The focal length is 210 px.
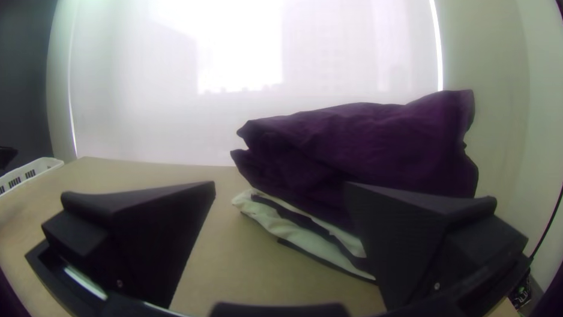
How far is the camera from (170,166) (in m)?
0.573

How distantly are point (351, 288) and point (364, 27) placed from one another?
704mm

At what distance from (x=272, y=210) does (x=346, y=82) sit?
50.3 cm

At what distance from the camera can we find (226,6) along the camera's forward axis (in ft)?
1.763

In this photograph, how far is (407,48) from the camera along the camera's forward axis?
551 mm

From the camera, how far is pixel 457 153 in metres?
0.140

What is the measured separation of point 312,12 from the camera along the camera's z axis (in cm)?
53.7

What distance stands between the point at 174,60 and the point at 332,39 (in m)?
0.557

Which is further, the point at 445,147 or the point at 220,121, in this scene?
the point at 220,121

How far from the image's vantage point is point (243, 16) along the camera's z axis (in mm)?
550

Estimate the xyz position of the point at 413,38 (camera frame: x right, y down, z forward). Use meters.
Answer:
(0.483, -0.416, 0.533)

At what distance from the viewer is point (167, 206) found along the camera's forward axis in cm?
6.4

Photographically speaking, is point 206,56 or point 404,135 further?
point 206,56

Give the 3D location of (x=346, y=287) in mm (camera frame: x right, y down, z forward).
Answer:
(73, 149, 193)

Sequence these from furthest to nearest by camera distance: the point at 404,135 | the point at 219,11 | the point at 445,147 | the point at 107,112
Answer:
the point at 107,112 > the point at 219,11 > the point at 404,135 > the point at 445,147

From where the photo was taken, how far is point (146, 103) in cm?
66.9

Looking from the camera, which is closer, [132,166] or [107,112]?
[132,166]

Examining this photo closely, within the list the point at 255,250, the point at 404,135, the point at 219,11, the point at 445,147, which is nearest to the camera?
the point at 445,147

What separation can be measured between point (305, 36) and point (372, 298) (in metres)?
0.674

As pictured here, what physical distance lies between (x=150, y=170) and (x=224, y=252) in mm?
427

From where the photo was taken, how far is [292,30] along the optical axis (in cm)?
56.6

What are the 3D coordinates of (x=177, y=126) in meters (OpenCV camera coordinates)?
(-0.387, -0.112, 0.696)

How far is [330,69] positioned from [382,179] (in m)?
0.535
